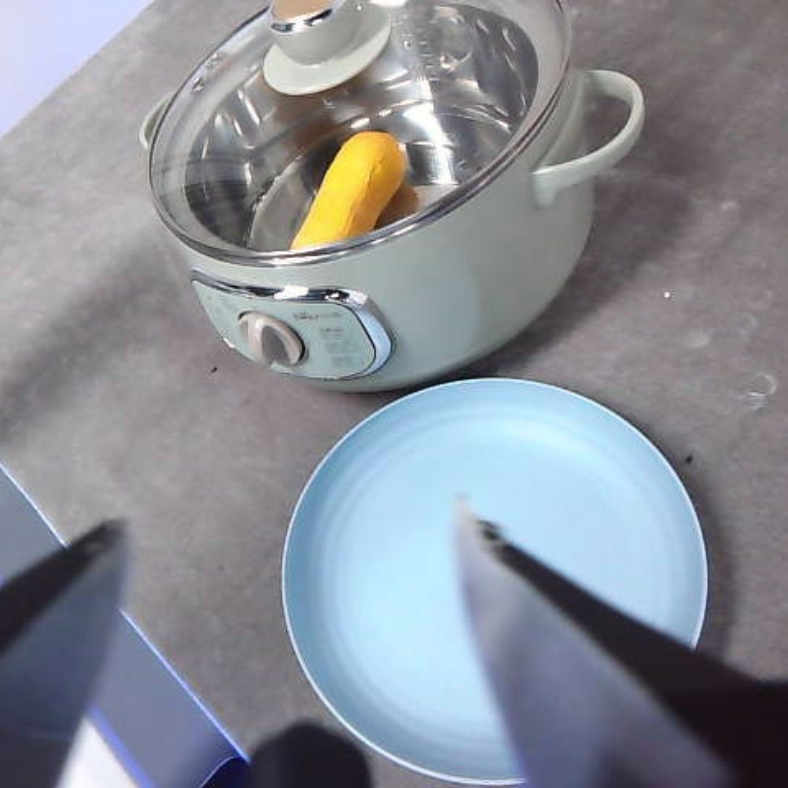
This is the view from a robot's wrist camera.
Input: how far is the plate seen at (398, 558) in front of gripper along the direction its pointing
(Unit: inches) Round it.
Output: 9
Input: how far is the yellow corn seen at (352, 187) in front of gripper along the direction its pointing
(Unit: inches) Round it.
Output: 14
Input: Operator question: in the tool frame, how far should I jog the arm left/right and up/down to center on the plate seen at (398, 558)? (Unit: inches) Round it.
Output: 2 right; 6 down
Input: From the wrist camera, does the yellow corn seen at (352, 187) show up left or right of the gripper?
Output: right
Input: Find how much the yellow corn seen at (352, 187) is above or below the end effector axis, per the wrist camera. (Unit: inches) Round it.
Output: 1 up
